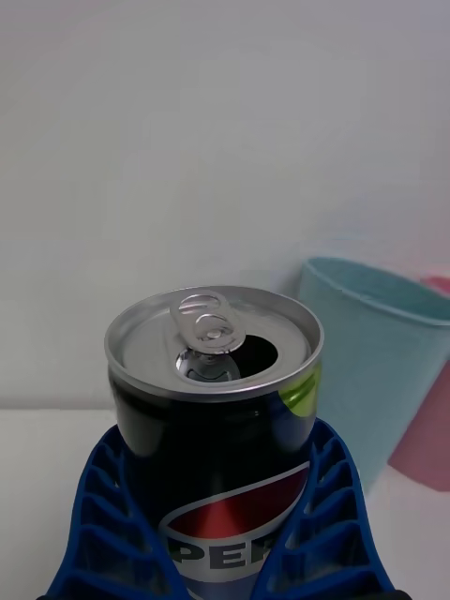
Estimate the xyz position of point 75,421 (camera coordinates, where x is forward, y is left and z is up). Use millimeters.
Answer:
(405, 164, -132)

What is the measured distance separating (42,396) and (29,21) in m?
0.351

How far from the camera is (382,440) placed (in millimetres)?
354

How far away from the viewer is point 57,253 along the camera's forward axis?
0.354 m

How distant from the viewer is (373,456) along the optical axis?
362mm

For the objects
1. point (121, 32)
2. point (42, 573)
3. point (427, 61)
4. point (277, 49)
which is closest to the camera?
point (42, 573)

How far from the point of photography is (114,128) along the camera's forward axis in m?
0.324

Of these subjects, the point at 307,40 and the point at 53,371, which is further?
the point at 53,371

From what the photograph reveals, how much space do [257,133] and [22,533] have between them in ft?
1.317

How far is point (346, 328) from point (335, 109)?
0.728 feet

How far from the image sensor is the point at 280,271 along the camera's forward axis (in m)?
0.424

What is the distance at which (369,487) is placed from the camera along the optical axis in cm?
39.6

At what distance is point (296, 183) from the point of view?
387mm

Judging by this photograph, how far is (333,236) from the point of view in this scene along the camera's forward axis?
1.391 feet

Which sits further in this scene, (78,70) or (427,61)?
(427,61)

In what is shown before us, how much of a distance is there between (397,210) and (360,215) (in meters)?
0.051

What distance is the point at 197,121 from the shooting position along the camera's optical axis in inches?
13.33

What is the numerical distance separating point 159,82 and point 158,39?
3.1 centimetres

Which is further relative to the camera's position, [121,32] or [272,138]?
[272,138]

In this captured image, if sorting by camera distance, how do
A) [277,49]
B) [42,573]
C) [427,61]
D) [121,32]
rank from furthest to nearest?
[427,61]
[277,49]
[121,32]
[42,573]

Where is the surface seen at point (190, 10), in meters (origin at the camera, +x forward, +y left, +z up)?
(0.303, 0.027, 0.242)

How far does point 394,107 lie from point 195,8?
22.1 centimetres

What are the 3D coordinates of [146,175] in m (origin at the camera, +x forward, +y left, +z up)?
(0.346, 0.072, 0.119)
